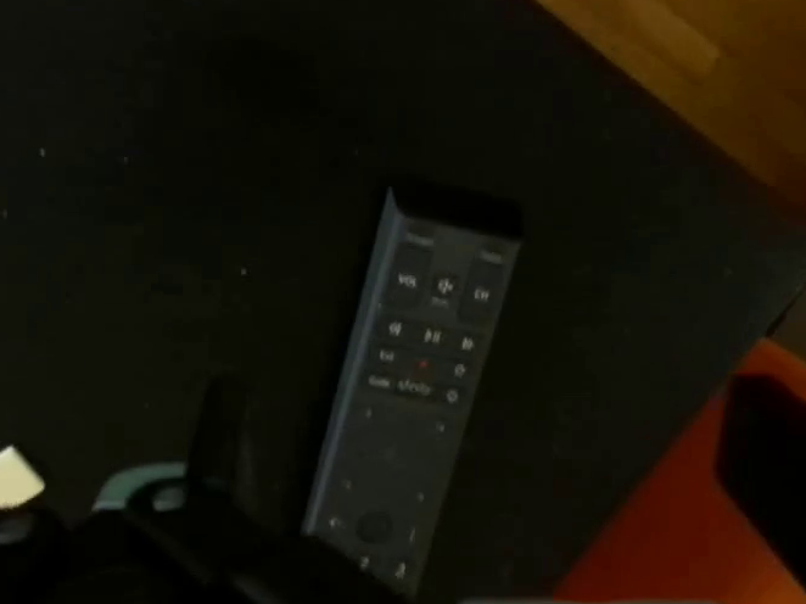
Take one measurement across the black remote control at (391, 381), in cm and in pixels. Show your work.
Actual span ≈ 4.7 cm
Edges: (343, 369), (472, 402)
Span in pixels = √((472 − 343)² + (402 − 369)²) = 133 px
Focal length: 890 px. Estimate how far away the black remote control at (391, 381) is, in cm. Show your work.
Depth = focal length × actual span ÷ span in pixels = 890 × 4.7 ÷ 133 = 31.5 cm
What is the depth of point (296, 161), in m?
0.289
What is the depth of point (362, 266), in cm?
30.5
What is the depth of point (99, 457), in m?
0.314
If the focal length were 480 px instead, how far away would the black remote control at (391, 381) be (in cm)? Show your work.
Depth = focal length × actual span ÷ span in pixels = 480 × 4.7 ÷ 133 = 17.0 cm
